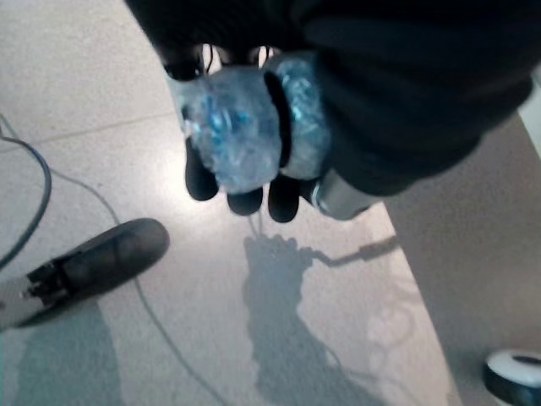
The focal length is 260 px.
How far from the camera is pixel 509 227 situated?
0.42 m

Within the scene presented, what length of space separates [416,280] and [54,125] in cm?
58.2

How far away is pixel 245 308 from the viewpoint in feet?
1.20

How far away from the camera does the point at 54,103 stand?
1.300ft

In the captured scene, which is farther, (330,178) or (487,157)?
(487,157)

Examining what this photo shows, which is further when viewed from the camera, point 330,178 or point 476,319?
point 476,319

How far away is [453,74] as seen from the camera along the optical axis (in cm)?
6.0

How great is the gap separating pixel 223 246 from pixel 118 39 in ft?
1.25

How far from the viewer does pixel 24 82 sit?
398 millimetres

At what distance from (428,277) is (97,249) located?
0.46 m

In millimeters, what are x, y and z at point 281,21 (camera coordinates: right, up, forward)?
(2, 52, 70)

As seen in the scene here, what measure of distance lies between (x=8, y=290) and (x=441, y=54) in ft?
1.38

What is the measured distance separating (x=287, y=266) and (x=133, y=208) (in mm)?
235

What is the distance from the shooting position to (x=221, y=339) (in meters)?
0.35

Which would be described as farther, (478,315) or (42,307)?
(478,315)

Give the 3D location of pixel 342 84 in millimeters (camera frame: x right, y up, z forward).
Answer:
(20, 39, 78)

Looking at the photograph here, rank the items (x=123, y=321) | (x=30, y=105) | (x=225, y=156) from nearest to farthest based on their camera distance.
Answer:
(x=225, y=156) → (x=123, y=321) → (x=30, y=105)

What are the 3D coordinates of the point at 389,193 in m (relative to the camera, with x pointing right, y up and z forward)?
(0.048, 0.010, 0.111)

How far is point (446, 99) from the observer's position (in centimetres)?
6.6

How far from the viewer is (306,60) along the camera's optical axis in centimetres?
8.0

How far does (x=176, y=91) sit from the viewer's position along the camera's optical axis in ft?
0.34

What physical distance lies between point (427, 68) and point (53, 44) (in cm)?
57.6

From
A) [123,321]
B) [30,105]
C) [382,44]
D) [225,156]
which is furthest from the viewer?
[30,105]
